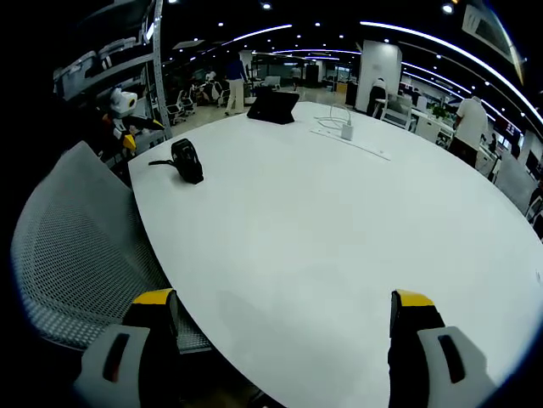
what is distance of the spot at pixel <361, 159> to the camera About 45.9 cm.
Which is nearer to us in this shot, the spot at pixel <346, 307> or the spot at pixel <173, 262>? The spot at pixel <346, 307>.
Along the viewing direction, how far away is the spot at pixel <294, 56>? About 467.5 cm.
What's the 3D distance the spot at pixel <297, 340> to the spot at pixel <346, 307>? About 7.0 cm.
Distance of the spot at pixel <299, 68> from the lens? About 499.5 cm.
Tell me the distance from the viewpoint to the spot at pixel <297, 340>. About 15.5 cm.
Distance of the spot at pixel <366, 344> from the lens? About 14.2 cm.
How far are the spot at pixel <366, 344> and the spot at pixel <294, 56> from each other? About 716.7 cm.
